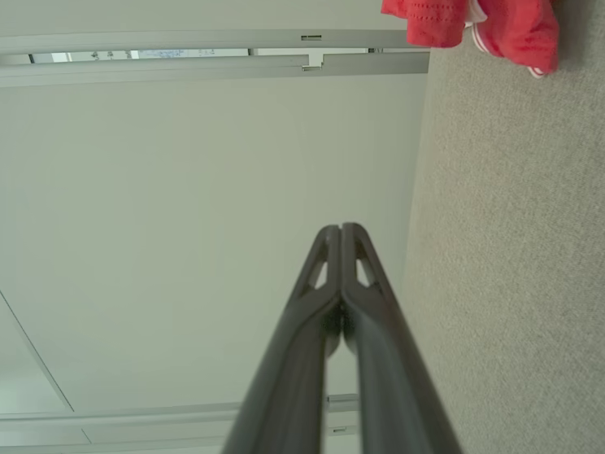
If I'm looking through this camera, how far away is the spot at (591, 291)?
17.8 cm

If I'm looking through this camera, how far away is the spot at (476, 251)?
29.1 cm

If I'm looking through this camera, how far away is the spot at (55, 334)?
109.4 cm

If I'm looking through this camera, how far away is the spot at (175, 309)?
104.4 cm

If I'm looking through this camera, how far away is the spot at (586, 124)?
17.0 cm

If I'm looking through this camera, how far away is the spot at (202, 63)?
70.1 cm

